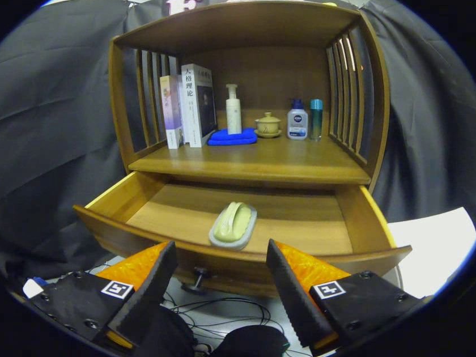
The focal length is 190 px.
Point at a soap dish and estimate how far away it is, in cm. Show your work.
Position in the image: (233, 226)
Edge pixels: (215, 218), (252, 233)
Span in pixels = √((252 − 215)² + (233 − 218)²) = 40 px
Actual span ≈ 7.6 cm
Distance from the camera = focal length × actual span / span in pixels = 190 × 7.6 / 40 = 36.1 cm
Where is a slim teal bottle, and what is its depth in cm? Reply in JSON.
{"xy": [316, 118], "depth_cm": 48.7}
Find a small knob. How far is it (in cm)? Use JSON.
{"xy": [199, 272], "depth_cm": 20.5}
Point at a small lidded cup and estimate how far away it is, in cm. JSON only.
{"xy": [268, 124], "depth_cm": 52.9}
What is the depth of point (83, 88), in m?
0.665
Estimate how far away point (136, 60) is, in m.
0.379
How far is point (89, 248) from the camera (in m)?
0.720
